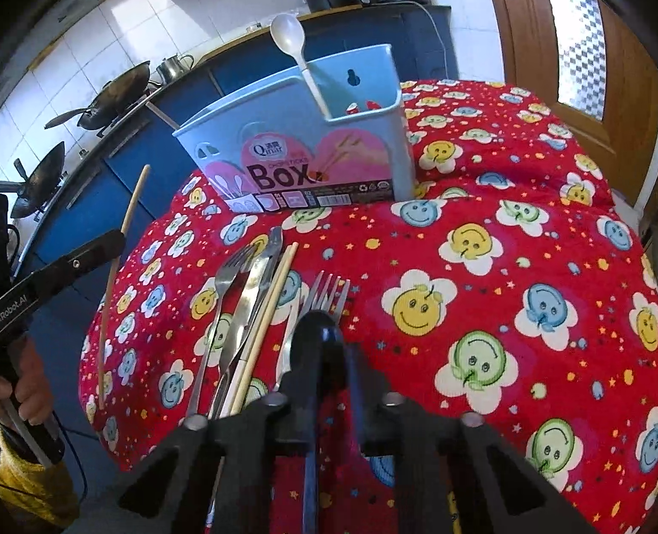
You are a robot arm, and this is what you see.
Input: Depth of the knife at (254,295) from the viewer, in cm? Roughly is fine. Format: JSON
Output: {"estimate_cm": 17}
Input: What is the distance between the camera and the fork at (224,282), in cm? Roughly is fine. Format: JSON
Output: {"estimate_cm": 19}
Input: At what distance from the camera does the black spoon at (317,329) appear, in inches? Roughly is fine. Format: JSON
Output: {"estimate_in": 5}
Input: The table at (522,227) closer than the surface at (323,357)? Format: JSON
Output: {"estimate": false}
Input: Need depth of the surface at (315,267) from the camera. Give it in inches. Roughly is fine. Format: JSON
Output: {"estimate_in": 7}
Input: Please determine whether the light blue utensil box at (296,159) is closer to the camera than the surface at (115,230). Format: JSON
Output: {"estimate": false}
